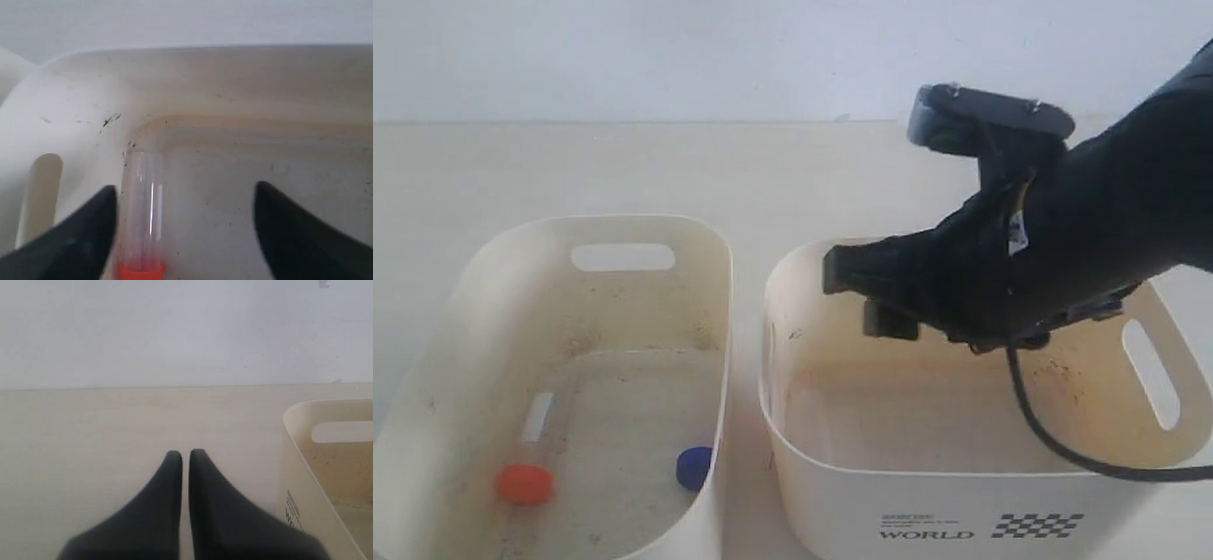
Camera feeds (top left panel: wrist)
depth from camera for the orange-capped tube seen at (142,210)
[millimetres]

about 246 millimetres

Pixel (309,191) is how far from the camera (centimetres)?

about 21.9 centimetres

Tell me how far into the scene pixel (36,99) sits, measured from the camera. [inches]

about 5.6 inches

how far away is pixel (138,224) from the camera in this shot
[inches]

about 9.6 inches

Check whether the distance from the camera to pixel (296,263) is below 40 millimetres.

no

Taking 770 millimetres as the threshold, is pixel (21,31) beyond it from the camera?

no

